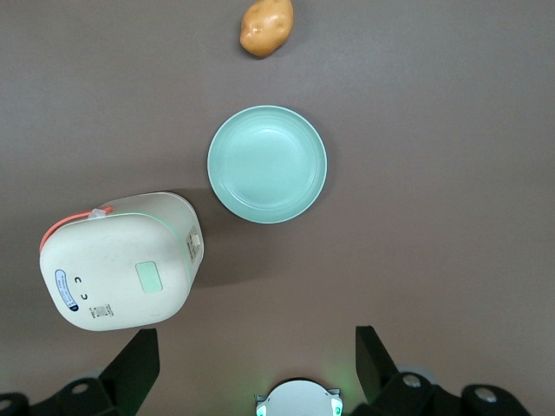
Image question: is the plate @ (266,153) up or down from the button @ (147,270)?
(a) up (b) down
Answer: (a) up
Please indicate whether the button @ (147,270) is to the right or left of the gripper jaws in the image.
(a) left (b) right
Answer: (a) left
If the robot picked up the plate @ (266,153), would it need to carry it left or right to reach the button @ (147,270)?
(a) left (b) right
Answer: (a) left
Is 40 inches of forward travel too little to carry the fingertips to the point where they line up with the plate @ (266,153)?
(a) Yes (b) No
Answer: (b) No
